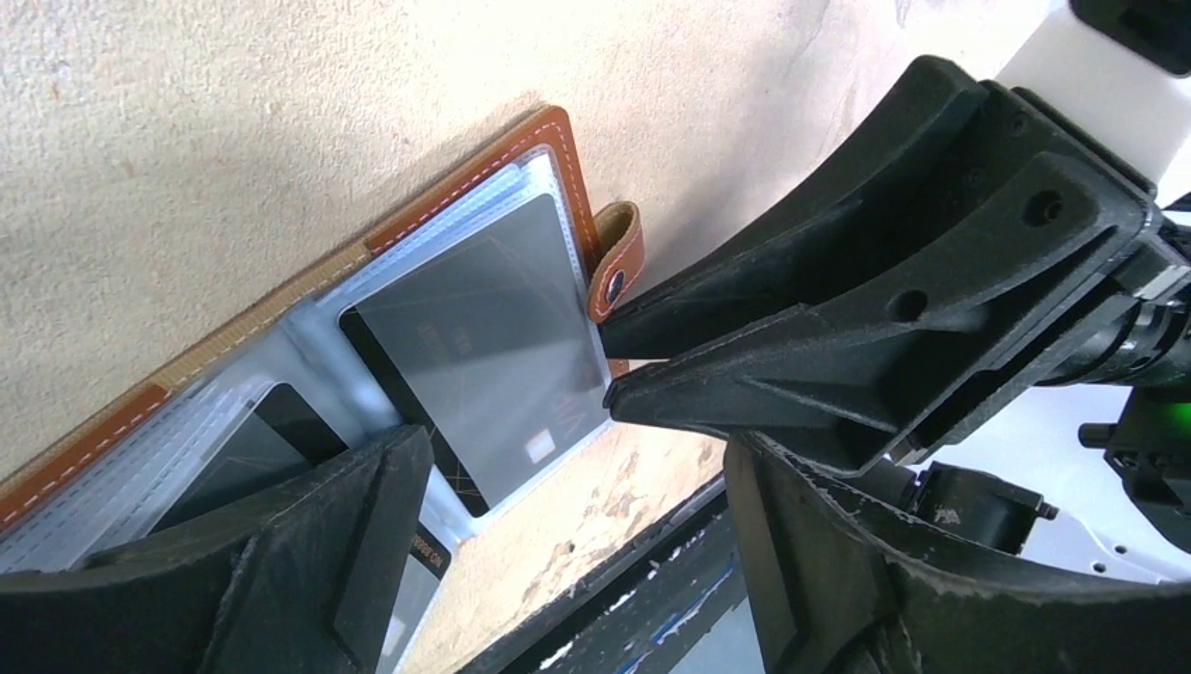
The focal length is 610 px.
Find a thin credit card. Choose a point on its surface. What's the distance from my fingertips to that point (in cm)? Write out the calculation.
Where the fingertips would meet: at (572, 441), depth ≈ 14.8 cm
Thin credit card: at (469, 337), depth ≈ 14.8 cm
Forward = object depth − fingertip depth = 14.8 − 14.8 = 0.0 cm
Right of the fingertips ≈ -2.5 cm
Down from the fingertips ≈ -2.5 cm
Distance = √(forward² + right² + down²) = √(0.0² + (-2.5)² + (-2.5)²) = 3.5 cm
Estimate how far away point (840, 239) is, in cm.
17.5
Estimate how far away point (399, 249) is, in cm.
12.5
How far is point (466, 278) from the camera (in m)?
0.14
